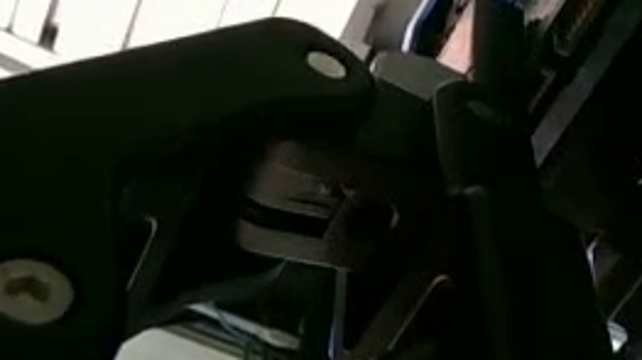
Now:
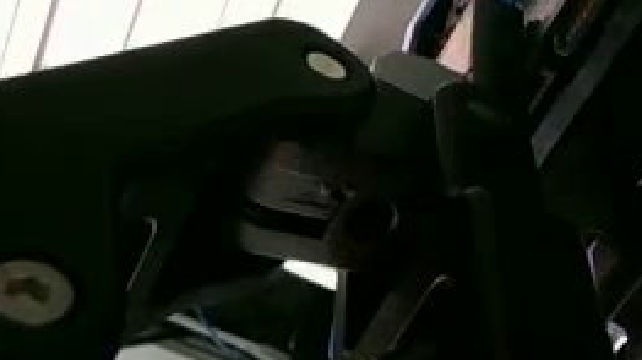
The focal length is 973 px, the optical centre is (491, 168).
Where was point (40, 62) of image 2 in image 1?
[55, 5]
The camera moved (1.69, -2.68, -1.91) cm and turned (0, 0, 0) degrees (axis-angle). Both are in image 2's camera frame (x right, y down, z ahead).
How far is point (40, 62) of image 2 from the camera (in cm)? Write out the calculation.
Match in image 1: (55, 5)
Lens distortion: small
With the camera's turn undone = (55, 5) rotated by (0, 0, 0) degrees = (55, 5)
Parallax in y = 5 - 62 = -57 px
Pixels from centre = 5 - 168 = -163 px
Depth = (focal length · move down - pixels from centre · move ahead) / parallax = (973 · (-2.68) - (-163) · (-1.91)) / (-57) = (-2607.64 - 311.33) / (-57) = -2918.97 / (-57) = 51.2 cm
